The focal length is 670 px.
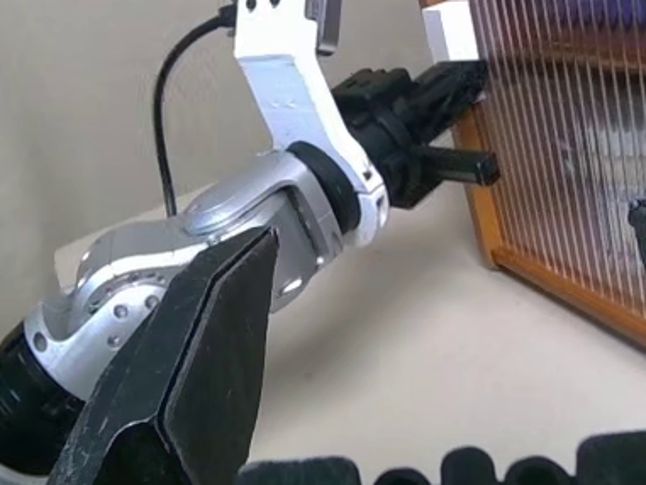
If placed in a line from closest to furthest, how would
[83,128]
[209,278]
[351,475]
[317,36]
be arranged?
[351,475], [209,278], [317,36], [83,128]

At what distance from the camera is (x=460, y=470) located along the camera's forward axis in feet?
0.22

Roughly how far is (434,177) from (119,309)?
0.15 m

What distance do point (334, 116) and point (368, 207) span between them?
4.1cm

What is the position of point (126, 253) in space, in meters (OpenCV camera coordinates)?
(-0.072, 0.004, 0.254)

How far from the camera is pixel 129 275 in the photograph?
250mm

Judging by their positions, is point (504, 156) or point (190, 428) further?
point (504, 156)

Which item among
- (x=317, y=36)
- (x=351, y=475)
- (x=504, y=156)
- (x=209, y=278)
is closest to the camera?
(x=351, y=475)

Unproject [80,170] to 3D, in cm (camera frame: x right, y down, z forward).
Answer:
(-27.5, -8.3, 78.1)

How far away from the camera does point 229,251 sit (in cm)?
10.0

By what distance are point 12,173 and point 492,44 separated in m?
0.61

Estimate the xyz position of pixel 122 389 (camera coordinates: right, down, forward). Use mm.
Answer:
(-21, 15, 74)

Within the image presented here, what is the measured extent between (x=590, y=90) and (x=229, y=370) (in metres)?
0.24

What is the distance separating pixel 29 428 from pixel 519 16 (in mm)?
260

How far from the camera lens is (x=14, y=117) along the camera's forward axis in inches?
29.05

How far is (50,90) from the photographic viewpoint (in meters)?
0.74

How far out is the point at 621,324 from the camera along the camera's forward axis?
1.080 ft

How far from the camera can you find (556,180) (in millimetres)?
321

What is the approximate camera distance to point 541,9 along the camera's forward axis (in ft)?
0.89

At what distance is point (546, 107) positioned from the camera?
0.984 feet

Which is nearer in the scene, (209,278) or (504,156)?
(209,278)

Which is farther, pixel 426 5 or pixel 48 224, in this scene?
pixel 48 224

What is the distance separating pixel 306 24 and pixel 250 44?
0.082ft
